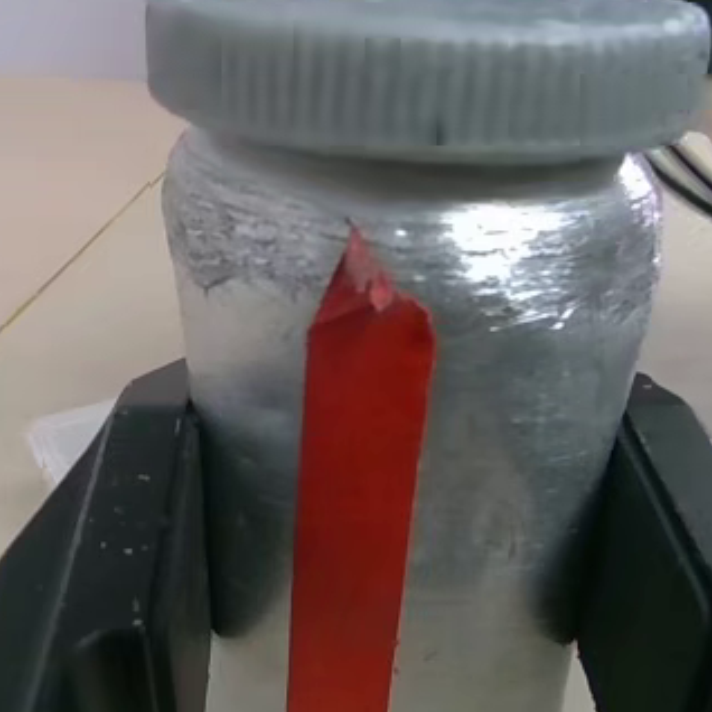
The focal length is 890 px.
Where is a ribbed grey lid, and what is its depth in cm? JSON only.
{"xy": [399, 66], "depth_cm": 5.7}
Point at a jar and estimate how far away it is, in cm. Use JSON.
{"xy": [460, 117], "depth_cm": 5.7}
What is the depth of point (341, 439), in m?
0.063
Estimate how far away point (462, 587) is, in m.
0.072
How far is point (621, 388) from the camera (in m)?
0.072
